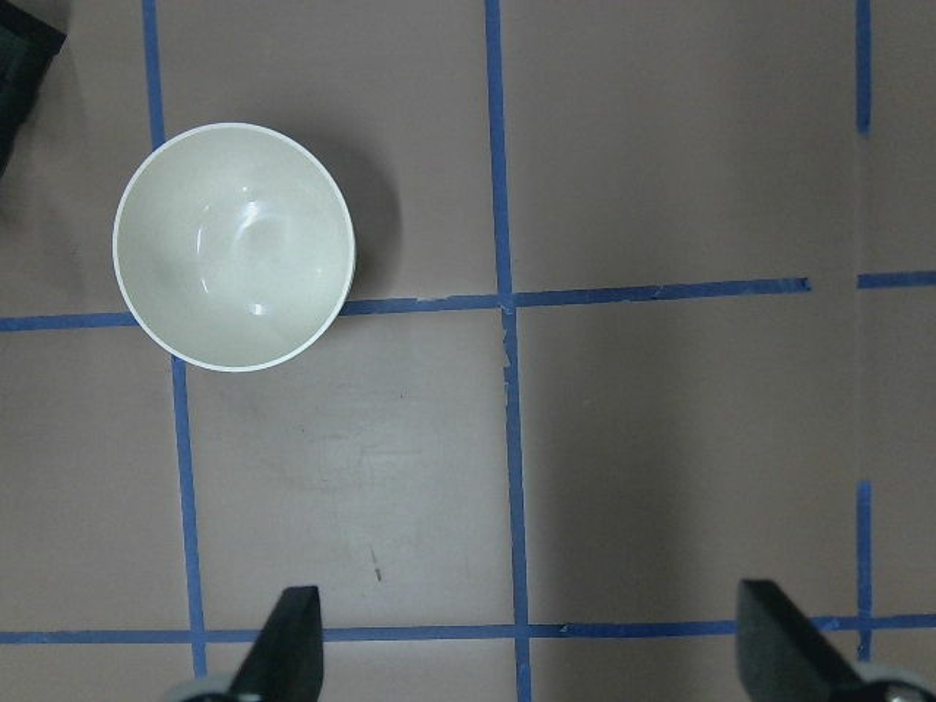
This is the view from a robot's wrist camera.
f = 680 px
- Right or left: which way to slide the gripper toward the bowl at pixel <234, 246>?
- It's left for the bowl at pixel <234, 246>.
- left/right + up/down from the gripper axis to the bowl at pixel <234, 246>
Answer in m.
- It's 0.179 m left and 0.099 m up in the gripper's frame.
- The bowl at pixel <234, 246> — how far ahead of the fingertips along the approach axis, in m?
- Around 0.326 m forward.
